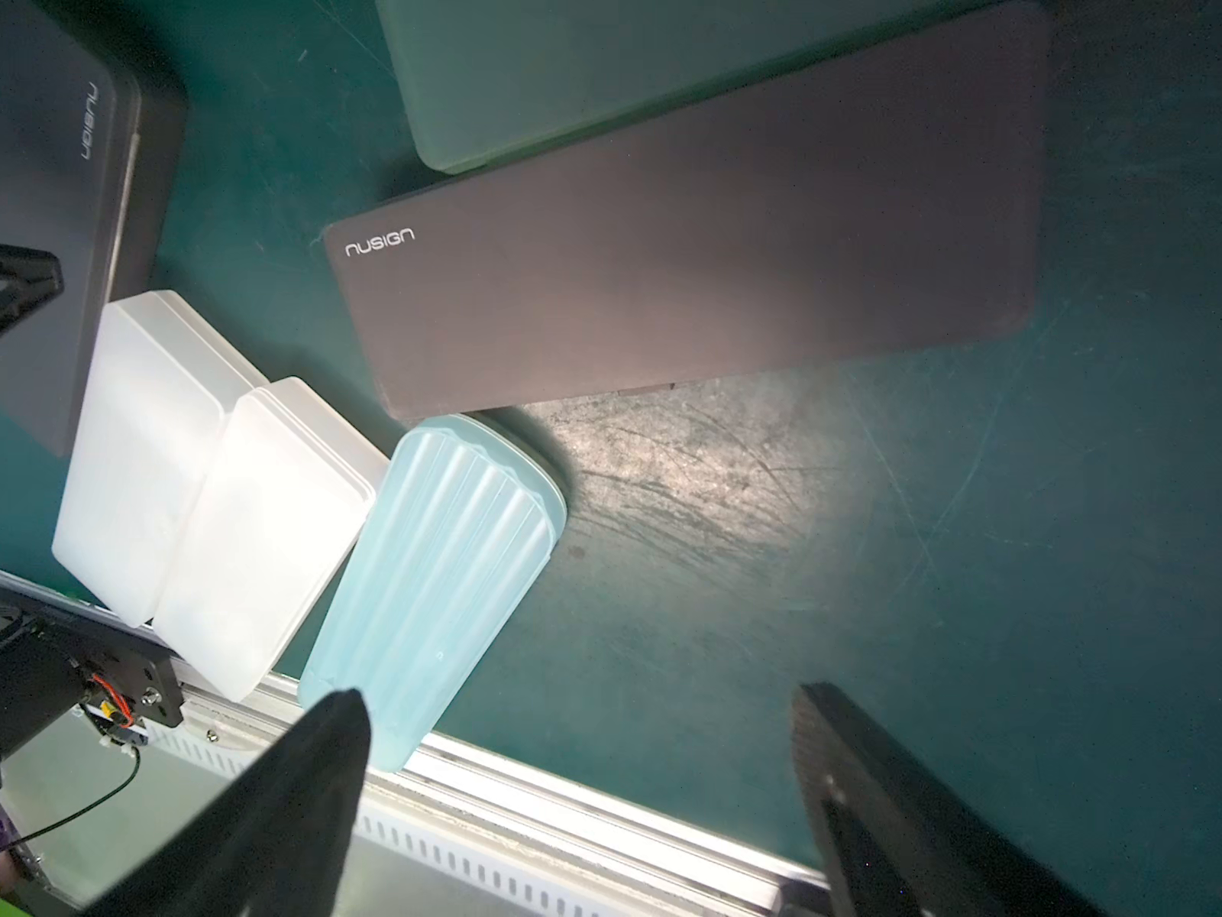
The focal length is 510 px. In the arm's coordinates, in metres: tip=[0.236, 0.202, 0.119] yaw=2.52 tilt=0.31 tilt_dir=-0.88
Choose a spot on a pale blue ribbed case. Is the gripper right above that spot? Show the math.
Pale blue ribbed case: at (465, 523)
Going straight down, the gripper lands at: (659, 466)
Offset right in the picture ≈ -0.074 m
Offset up in the picture ≈ -0.025 m
Picture right, in the arm's axes = (cos(yaw), sin(yaw)) = (cos(2.52), sin(2.52)) = (-0.813, 0.582)
Picture up, in the arm's axes = (-sin(yaw), cos(yaw)) = (-0.582, -0.813)
Move = offset right × picture right + offset up × picture up = -0.074 × (-0.813, 0.582) + (-0.025) × (-0.582, -0.813) = (0.075, -0.023) m
Goal = tip + move = (0.236, 0.202) + (0.075, -0.023) = (0.311, 0.179) m
Distance to move = √(0.075² + (-0.023)²) = 0.078 m
Lined up (within 0.02 m)? 0.078 ≥ 0.02, so no
